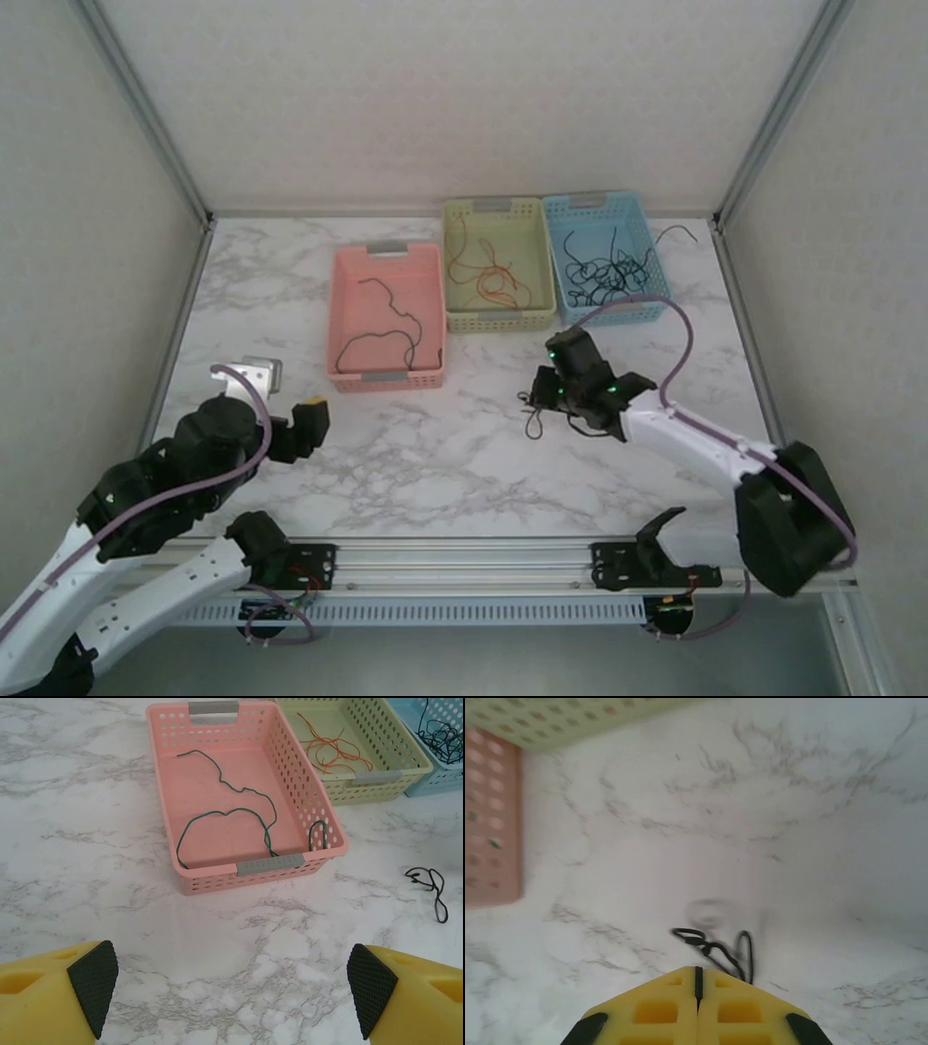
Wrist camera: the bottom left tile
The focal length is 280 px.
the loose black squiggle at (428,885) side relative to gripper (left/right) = right
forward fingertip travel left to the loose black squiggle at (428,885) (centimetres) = 29.9
